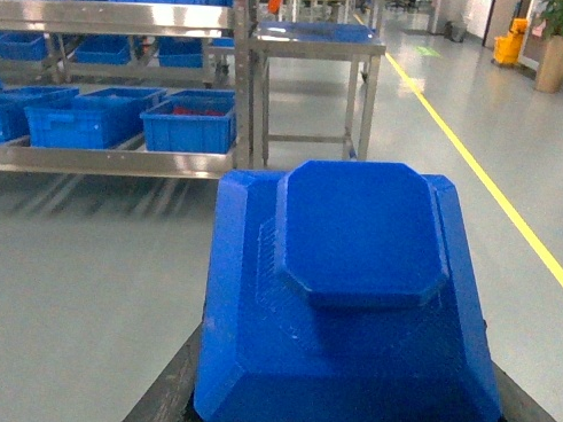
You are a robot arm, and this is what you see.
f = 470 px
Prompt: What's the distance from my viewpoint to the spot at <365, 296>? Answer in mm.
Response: 62 mm.

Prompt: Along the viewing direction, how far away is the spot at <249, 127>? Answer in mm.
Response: 1981 mm.

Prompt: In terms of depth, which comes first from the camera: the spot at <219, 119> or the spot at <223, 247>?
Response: The spot at <223, 247>.

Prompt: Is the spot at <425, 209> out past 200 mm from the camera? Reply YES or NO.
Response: NO.

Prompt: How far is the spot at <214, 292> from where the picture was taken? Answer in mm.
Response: 72 mm.

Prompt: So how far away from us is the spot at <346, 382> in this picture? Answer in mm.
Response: 65 mm.

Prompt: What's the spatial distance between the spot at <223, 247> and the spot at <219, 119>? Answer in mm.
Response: 1848 mm.

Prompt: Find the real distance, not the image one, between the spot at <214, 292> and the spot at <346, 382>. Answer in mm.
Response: 24 mm.

